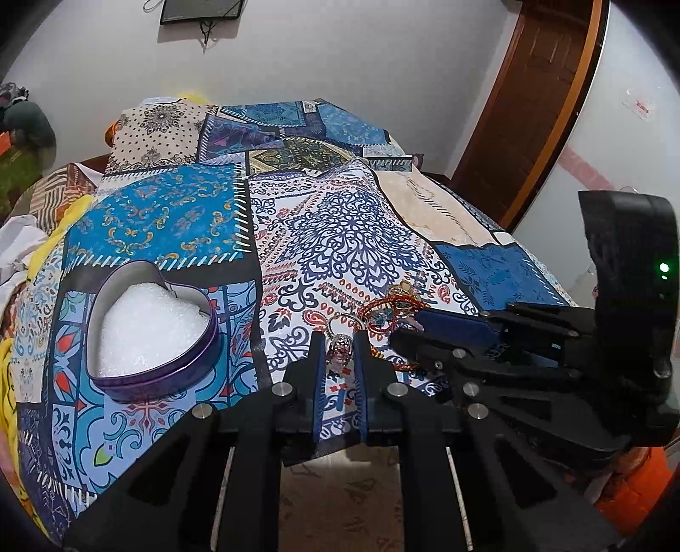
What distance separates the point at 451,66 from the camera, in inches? 51.3
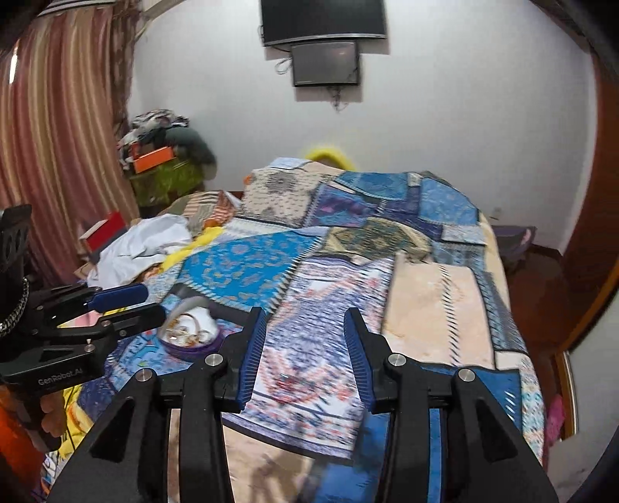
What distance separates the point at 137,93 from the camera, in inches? 56.8
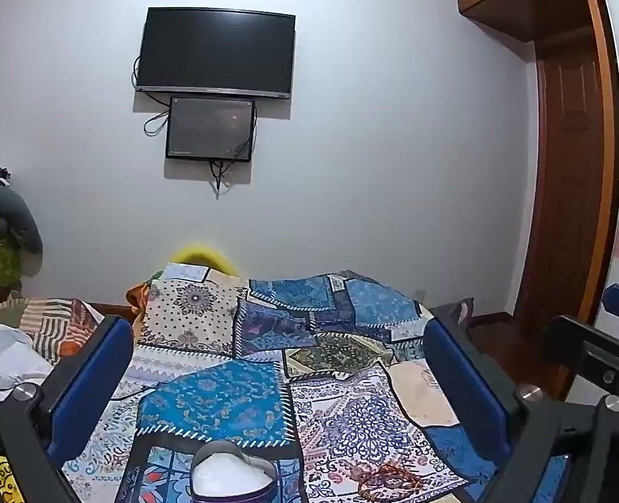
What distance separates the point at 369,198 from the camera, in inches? 70.4
